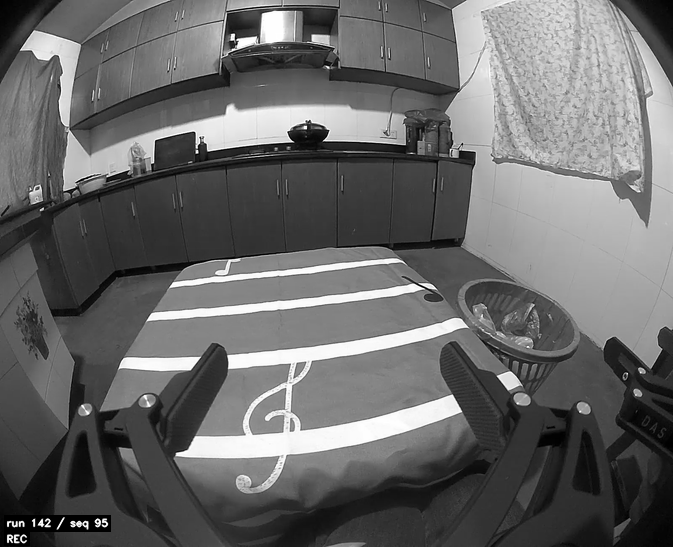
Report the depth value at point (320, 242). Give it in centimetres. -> about 187cm
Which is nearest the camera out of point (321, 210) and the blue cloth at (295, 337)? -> the blue cloth at (295, 337)
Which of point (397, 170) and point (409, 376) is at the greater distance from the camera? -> point (397, 170)
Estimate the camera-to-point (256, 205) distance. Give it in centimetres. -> about 165cm
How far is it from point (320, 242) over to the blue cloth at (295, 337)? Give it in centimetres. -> about 154cm
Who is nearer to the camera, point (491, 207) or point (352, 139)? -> point (491, 207)
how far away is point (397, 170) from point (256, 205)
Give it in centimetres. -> about 103cm
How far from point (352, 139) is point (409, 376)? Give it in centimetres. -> about 223cm
